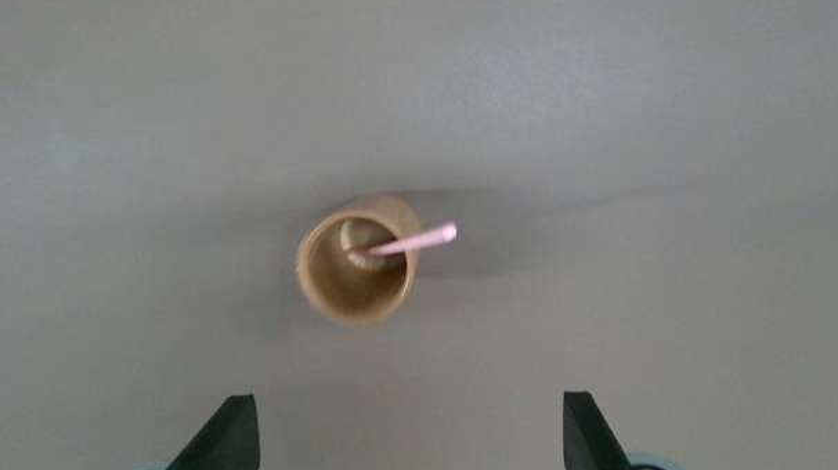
forward gap from the fingertips along the approach axis to the pale-pink chopstick seen at (415, 239): 8.8 inches
gripper line to the pale-pink chopstick seen at (415, 239), vertical (wrist cam): 0.5 inches up
lens-to-orange-brown wooden cup seen at (356, 268) distance: 18.9 inches
the orange-brown wooden cup seen at (356, 268) sideways distance from gripper: 2.6 inches to the left
